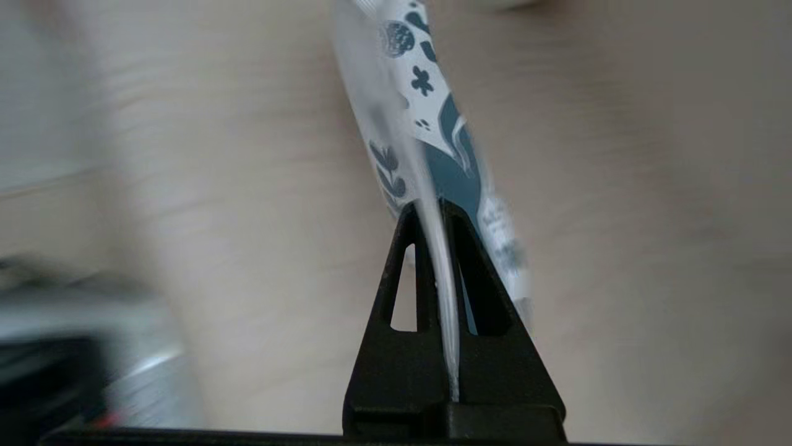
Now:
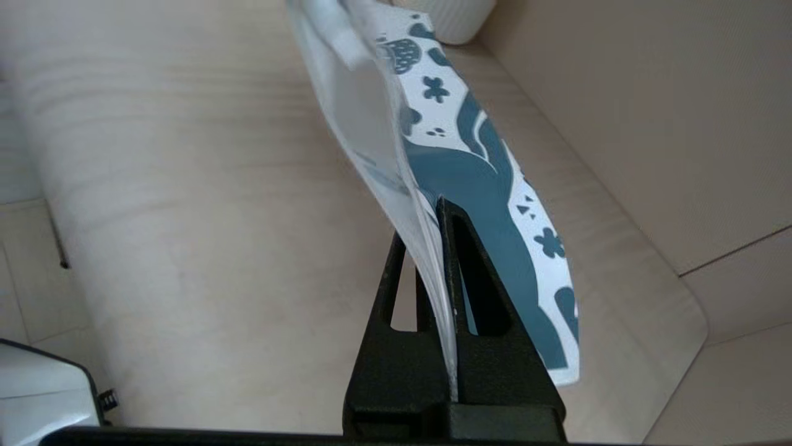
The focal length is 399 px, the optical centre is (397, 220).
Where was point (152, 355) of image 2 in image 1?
[195, 337]
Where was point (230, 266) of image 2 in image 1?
[263, 258]
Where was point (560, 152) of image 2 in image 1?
[627, 130]
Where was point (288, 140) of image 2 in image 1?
[325, 132]
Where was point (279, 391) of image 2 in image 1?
[297, 377]
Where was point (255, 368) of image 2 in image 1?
[278, 355]
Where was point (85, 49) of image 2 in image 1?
[148, 53]
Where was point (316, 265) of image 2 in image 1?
[342, 258]
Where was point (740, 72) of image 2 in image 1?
out of view
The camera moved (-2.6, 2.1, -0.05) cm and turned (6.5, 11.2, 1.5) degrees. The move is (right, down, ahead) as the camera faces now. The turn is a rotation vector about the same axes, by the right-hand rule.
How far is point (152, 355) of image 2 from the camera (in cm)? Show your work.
Match in image 1: (195, 337)
Lens distortion: small
Corrected for the turn = (195, 337) rotated by (-6.5, -11.2, -1.5) degrees = (76, 416)
Parallax in x = 76 - 152 = -76 px
Pixels from centre = 76 - 397 = -321 px
Depth = (focal length * move right - pixels from centre * move ahead) / parallax = (399 * (-2.6) - (-321) * (-0.05)) / (-76) = (-1037.4 - 16.05) / (-76) = -1053.45 / (-76) = 13.9 cm
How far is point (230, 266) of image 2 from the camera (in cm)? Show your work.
Match in image 1: (263, 258)
Lens distortion: small
Corrected for the turn = (263, 258) rotated by (-6.5, -11.2, -1.5) degrees = (167, 315)
Parallax in x = 167 - 230 = -63 px
Pixels from centre = 167 - 397 = -230 px
Depth = (focal length * move right - pixels from centre * move ahead) / parallax = (399 * (-2.6) - (-230) * (-0.05)) / (-63) = (-1037.4 - 11.5) / (-63) = -1048.9 / (-63) = 16.6 cm
